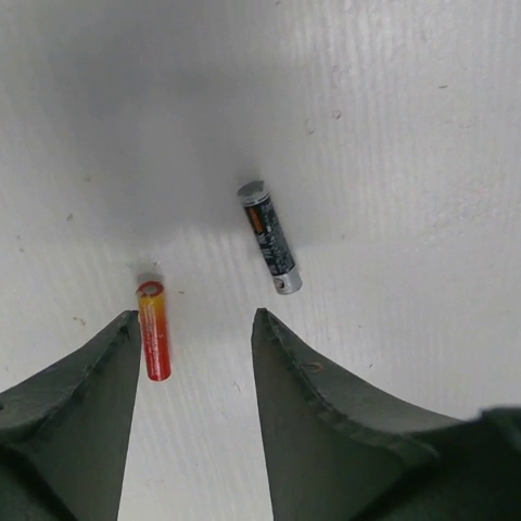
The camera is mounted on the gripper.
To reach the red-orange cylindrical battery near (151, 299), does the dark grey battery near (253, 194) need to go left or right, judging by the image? Left
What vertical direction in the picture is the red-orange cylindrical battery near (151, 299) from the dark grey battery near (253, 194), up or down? Down
